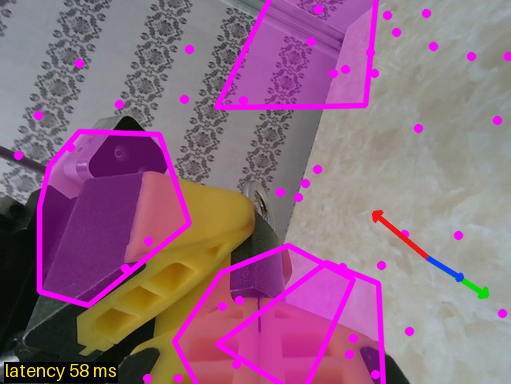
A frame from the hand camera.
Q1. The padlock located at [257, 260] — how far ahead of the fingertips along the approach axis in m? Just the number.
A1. 0.009

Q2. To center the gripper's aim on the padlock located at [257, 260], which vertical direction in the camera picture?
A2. up

